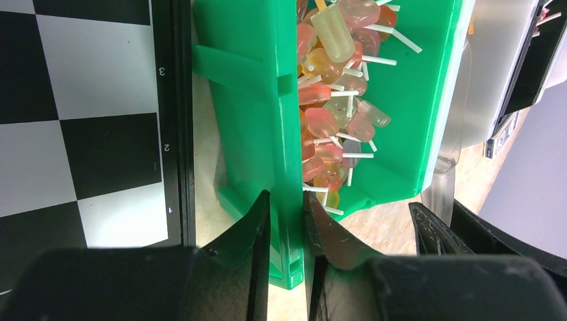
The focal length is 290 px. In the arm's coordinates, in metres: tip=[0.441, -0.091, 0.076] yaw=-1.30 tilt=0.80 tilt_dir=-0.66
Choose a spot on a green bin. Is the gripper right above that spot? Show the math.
Green bin: at (247, 93)
Spot straight below the gripper: (247, 171)
Offset right in the picture: about -0.018 m
Offset up in the picture: about 0.055 m
Picture right, in the arm's axes = (cos(yaw), sin(yaw)) = (cos(-1.30), sin(-1.30)) = (0.267, -0.964)
Picture up, in the arm's axes = (-sin(yaw), cos(yaw)) = (0.964, 0.267)
Move = offset right * picture right + offset up * picture up = -0.018 * (0.267, -0.964) + 0.055 * (0.964, 0.267) = (0.048, 0.032) m
Target = tip + move = (0.441, -0.091) + (0.048, 0.032) = (0.489, -0.059) m
Length of the move = sqrt(0.048^2 + 0.032^2) = 0.058 m
Lined up (within 0.02 m)? 0.058 >= 0.02, so no
